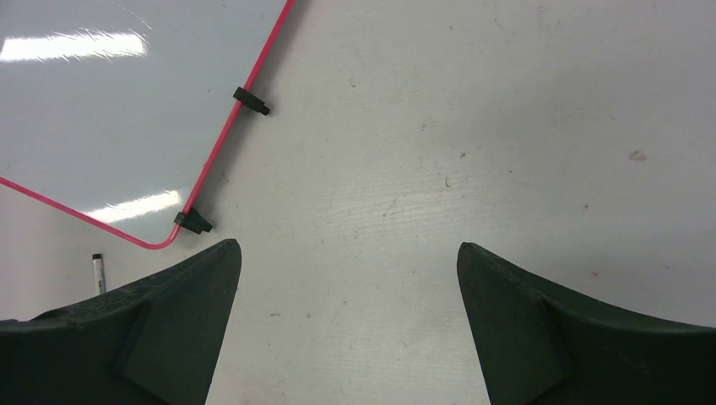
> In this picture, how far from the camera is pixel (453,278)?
32.9 cm
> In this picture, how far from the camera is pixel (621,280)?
28.2 cm
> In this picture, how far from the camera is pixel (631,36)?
29.0 cm
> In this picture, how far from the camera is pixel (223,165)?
43.1 cm
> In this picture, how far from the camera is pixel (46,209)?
54.9 cm
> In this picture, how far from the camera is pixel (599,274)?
28.8 cm
